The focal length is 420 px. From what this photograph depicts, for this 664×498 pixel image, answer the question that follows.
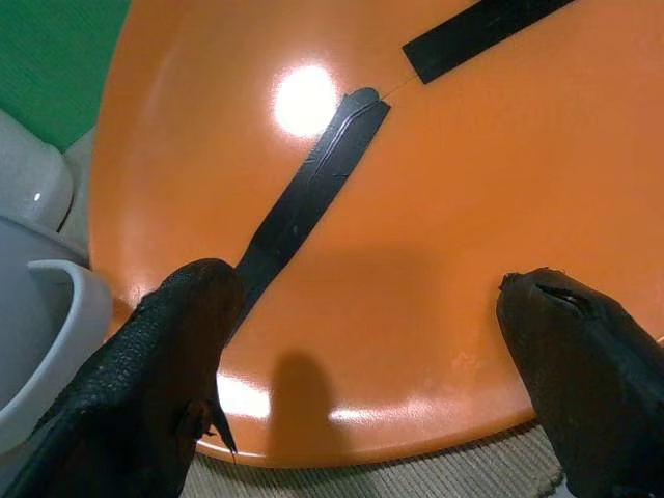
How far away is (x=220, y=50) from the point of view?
0.170 m

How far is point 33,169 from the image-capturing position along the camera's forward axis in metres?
0.245

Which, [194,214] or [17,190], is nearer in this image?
[194,214]

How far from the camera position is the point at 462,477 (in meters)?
0.097

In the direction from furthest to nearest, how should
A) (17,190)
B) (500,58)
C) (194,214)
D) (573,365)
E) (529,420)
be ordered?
1. (17,190)
2. (194,214)
3. (500,58)
4. (529,420)
5. (573,365)

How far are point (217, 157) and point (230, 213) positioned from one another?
0.085 ft

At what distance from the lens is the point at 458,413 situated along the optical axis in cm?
9.9

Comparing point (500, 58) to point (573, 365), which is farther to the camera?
point (500, 58)

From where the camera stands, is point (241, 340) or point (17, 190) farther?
point (17, 190)

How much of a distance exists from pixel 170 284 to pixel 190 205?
0.279ft

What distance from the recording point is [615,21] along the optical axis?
4.48 inches

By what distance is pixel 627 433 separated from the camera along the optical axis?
61 mm

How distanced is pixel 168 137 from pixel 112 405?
0.139 meters

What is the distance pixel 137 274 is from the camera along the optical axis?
153 millimetres

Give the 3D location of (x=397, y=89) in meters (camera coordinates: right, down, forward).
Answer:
(0.020, -0.052, 0.137)

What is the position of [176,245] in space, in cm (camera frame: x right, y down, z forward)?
(-5.8, -0.1, 15.5)

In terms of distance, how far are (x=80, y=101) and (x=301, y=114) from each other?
0.215 metres

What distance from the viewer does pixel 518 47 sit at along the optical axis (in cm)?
12.4

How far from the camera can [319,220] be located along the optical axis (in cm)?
13.6

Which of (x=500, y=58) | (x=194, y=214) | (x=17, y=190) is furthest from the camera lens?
(x=17, y=190)

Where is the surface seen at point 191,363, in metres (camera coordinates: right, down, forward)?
(-0.025, 0.020, 0.074)

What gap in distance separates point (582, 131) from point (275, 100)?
10.3 cm

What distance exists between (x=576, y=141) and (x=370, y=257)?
6.2cm
